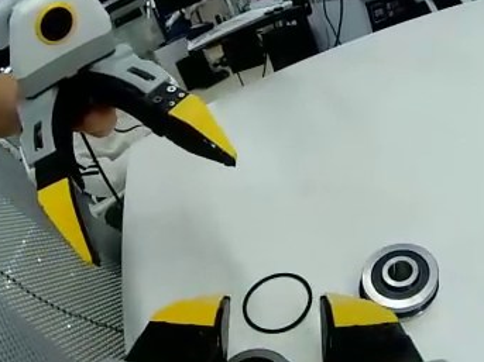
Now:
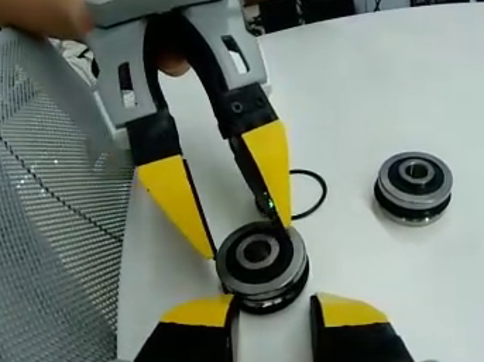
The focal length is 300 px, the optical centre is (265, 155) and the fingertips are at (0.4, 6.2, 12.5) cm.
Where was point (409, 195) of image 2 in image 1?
[395, 299]
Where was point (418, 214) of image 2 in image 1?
[406, 314]
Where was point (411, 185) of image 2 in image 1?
[396, 288]
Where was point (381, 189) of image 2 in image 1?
[366, 292]
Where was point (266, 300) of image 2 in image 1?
out of view
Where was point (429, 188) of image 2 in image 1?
[415, 288]
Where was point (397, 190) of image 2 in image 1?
[381, 296]
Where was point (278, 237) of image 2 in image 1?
out of view
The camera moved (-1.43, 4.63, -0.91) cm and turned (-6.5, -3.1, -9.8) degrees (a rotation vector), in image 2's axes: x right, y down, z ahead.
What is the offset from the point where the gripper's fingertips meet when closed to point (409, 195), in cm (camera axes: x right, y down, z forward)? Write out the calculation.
In image 1: (395, 299)
Lens distortion: too large to triangulate
Depth by eye ≈ 13.6 cm
Right of the camera ≈ 7.2 cm
Down from the camera ≈ 2.0 cm
From the fingertips = (right, down, depth) - fingertips = (7.2, 2.0, 13.6) - (0.4, 6.2, 12.5) = (6.8, -4.2, 1.1) cm
Between the fingers? no
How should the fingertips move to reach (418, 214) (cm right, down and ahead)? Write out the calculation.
In image 1: (406, 314)
Lens distortion: too large to triangulate
Depth by eye ≈ 13.6 cm
Right of the camera ≈ 7.7 cm
Down from the camera ≈ 3.0 cm
From the fingertips = (right, down, depth) - fingertips = (7.7, 3.0, 13.6) - (0.4, 6.2, 12.5) = (7.3, -3.2, 1.1) cm
Between the fingers? no
